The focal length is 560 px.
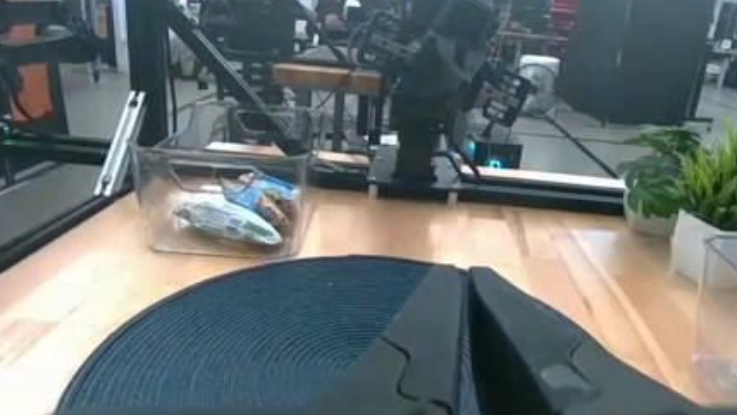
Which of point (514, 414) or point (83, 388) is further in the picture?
point (83, 388)

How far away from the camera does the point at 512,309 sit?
0.272 feet

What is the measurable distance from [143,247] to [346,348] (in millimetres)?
264

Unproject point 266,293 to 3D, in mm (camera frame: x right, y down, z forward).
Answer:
(-87, 74, 489)

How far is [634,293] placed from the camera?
1.740ft

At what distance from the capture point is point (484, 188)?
760 mm

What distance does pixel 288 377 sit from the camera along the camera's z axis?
1.254 feet

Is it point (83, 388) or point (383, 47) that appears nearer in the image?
point (83, 388)

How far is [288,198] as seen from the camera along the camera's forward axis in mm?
571

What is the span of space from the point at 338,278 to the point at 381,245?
0.10 meters

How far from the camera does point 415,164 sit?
0.76 meters

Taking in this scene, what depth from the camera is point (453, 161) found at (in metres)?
0.78

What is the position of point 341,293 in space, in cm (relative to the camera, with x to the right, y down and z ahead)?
(-2.2, 7.6, 49.6)

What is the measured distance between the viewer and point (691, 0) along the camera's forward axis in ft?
14.27

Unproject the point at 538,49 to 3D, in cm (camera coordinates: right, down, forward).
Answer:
(150.8, -140.7, 480.0)

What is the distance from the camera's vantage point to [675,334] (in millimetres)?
463

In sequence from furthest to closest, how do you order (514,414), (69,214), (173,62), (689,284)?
(173,62), (69,214), (689,284), (514,414)

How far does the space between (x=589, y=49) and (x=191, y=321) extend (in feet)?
16.23

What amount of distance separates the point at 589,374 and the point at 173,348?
1.281 feet

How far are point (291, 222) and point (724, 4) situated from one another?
5.12 metres

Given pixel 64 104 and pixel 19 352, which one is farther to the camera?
pixel 64 104

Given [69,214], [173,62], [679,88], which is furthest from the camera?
[679,88]

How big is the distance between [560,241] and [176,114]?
53.4 cm
